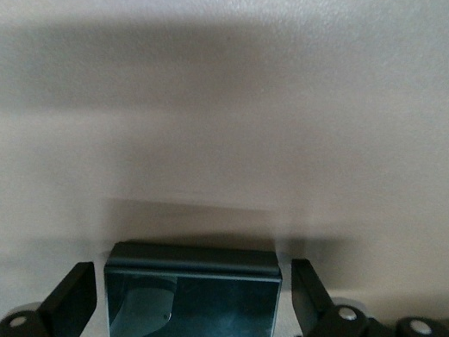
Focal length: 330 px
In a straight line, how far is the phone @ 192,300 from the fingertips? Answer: 27 mm
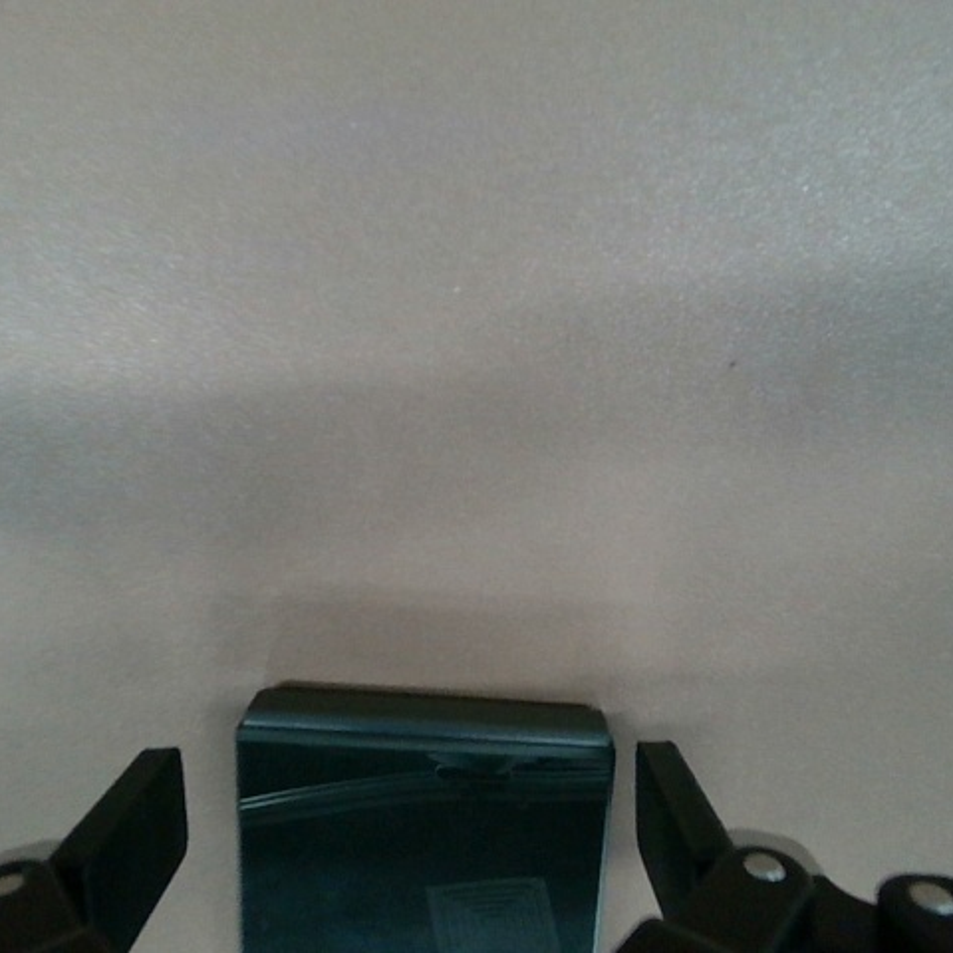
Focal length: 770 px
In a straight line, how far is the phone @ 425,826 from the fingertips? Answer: 20 mm
